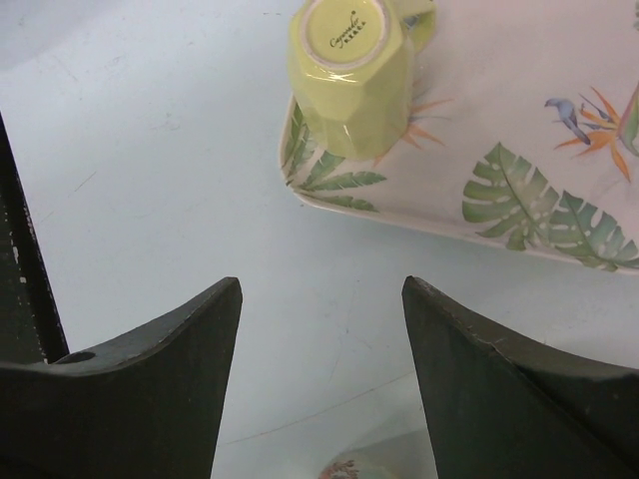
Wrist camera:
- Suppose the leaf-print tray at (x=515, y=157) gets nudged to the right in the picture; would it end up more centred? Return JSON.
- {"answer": "no"}
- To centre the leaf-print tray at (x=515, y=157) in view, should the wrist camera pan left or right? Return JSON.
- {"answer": "right"}
